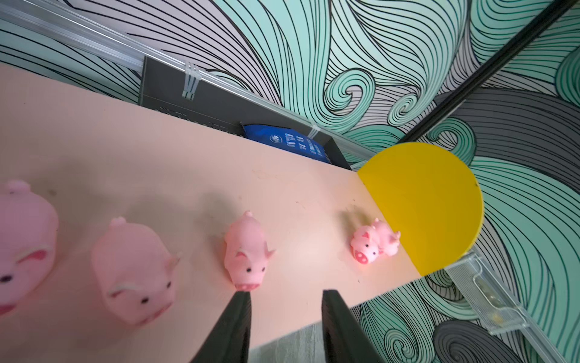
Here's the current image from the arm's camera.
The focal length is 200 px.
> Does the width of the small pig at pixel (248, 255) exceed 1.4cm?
Yes
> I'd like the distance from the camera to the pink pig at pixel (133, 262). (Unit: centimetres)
9.5cm
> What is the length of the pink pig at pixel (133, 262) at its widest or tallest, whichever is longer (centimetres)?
4.6cm
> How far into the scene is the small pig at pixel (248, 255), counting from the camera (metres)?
0.132m
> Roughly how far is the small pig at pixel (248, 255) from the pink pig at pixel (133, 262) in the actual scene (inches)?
2.4in
